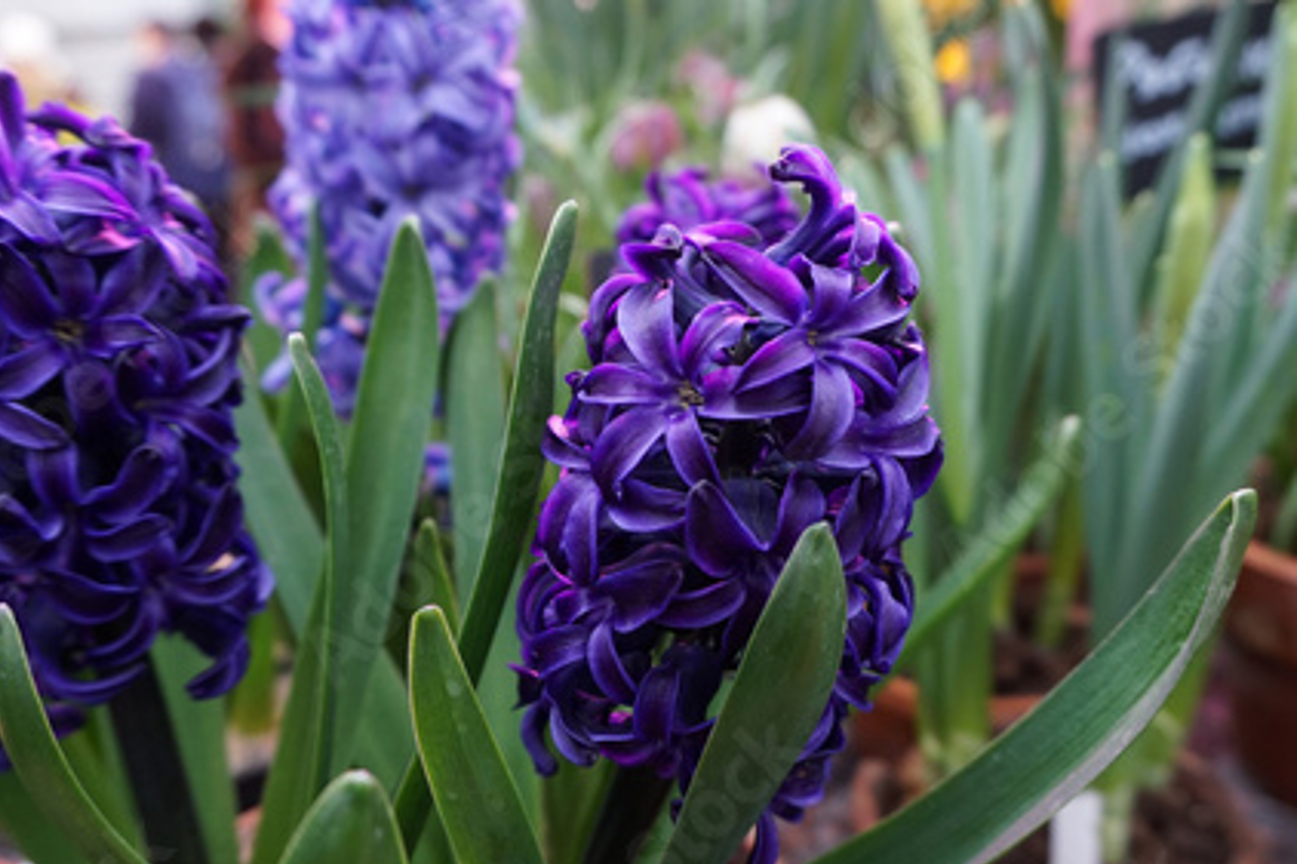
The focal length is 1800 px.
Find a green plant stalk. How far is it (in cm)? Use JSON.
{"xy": [167, 819], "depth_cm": 38.1}
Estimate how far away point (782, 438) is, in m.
0.293
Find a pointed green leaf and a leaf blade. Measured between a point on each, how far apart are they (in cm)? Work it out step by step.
Pointed green leaf: at (508, 481), depth: about 31.1 cm
Leaf blade: at (966, 800), depth: about 32.4 cm
Offset in the image plane: about 10.1 cm
Depth offset = 32.4 - 31.1 = 1.3 cm
Straight-line distance = sqrt(offset in the image plane^2 + depth offset^2) = sqrt(10.1^2 + 1.3^2) = 10.2 cm
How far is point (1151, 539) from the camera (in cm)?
49.2
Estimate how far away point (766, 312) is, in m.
0.292
